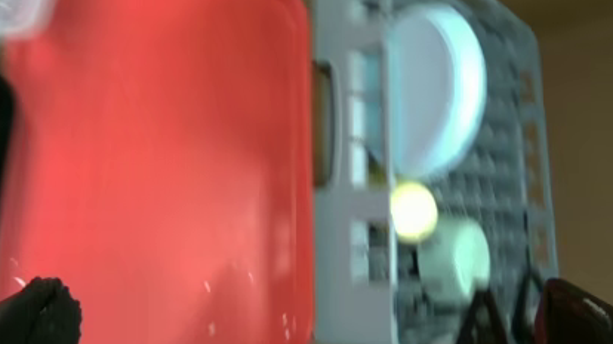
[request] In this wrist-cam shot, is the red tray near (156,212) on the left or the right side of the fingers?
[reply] left
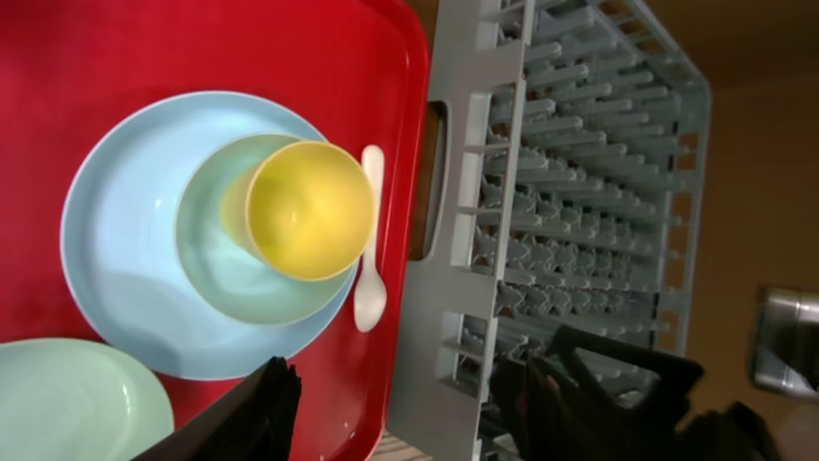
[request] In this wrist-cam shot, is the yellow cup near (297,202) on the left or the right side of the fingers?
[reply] left
